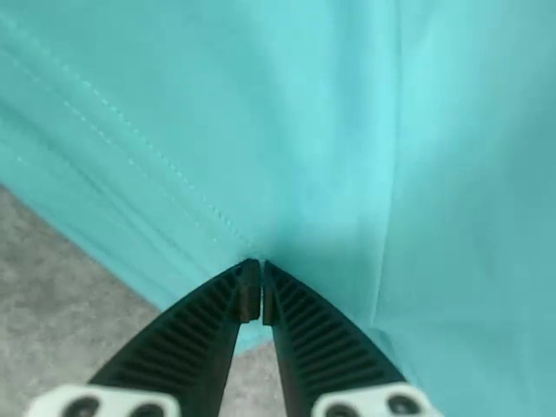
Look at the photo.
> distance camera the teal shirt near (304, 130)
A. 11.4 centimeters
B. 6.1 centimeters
A. 11.4 centimeters
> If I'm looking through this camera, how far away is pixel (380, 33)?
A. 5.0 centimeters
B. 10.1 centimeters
B. 10.1 centimeters
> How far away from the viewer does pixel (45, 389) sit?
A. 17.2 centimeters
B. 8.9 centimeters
A. 17.2 centimeters
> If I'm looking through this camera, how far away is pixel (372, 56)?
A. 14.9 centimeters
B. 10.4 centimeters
B. 10.4 centimeters
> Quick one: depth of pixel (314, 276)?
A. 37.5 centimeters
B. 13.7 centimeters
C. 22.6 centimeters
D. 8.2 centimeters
B. 13.7 centimeters
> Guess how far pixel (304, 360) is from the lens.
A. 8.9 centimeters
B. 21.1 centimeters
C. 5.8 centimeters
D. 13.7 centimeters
A. 8.9 centimeters
